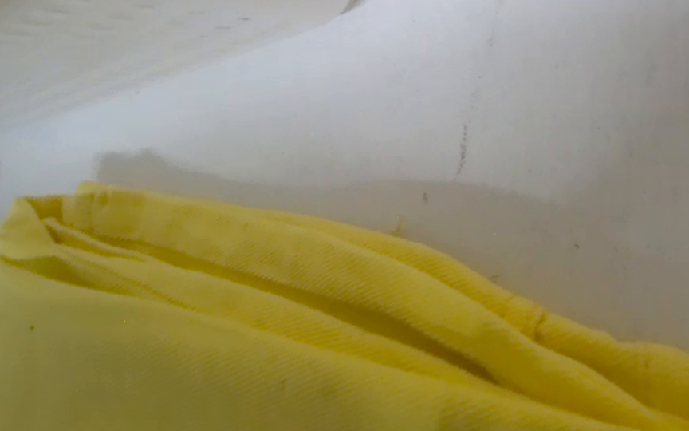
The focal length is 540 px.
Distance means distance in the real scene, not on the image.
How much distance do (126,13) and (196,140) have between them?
0.286 feet

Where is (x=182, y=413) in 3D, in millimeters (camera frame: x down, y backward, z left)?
(52, -175, 41)

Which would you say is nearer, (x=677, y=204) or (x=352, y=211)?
(x=677, y=204)

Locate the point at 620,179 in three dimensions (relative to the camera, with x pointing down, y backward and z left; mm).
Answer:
(-8, -116, -65)

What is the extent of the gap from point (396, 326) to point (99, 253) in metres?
0.13

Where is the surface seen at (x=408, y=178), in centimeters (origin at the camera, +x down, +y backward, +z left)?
(-1.0, -16.3, -2.0)

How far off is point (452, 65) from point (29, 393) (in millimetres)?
180

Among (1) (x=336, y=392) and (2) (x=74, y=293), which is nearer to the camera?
(1) (x=336, y=392)

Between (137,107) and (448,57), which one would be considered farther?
(137,107)

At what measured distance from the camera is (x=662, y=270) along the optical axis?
0.353 ft

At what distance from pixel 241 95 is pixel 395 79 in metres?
0.07

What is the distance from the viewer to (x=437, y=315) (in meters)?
0.13

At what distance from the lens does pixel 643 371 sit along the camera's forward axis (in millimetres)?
100

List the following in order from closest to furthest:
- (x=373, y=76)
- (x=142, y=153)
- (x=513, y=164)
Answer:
(x=513, y=164) → (x=373, y=76) → (x=142, y=153)

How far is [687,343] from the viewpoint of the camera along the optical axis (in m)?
0.10

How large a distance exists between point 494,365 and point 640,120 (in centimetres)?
6.4

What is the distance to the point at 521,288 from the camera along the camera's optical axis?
0.13 m

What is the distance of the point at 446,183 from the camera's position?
0.15 m

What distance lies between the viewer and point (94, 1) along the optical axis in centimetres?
14.6

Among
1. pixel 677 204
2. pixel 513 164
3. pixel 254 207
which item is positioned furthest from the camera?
pixel 254 207

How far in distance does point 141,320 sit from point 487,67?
0.13 m

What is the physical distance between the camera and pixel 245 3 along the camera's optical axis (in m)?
0.16

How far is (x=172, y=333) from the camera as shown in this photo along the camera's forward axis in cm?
18.2
